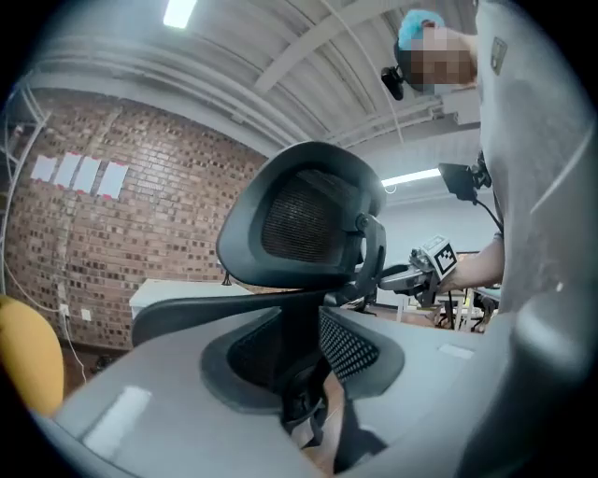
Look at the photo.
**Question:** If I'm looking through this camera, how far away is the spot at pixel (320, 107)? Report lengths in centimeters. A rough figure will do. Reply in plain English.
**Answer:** Along the camera's viewing axis, the spot at pixel (320, 107) is 145 cm out.

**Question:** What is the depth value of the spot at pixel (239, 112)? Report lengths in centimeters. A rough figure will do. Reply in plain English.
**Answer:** In camera coordinates, the spot at pixel (239, 112) has a depth of 118 cm.

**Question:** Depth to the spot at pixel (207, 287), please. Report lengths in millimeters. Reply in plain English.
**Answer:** The spot at pixel (207, 287) sits 1015 mm from the camera.

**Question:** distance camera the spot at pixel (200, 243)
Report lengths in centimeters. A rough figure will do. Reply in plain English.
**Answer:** Measured from the camera, the spot at pixel (200, 243) is 114 cm away.

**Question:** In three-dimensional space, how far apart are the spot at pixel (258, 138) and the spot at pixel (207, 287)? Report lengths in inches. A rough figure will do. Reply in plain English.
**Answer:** A string stretched from the spot at pixel (258, 138) to the spot at pixel (207, 287) would measure 73 in.

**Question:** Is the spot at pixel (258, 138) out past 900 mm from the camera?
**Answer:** Yep

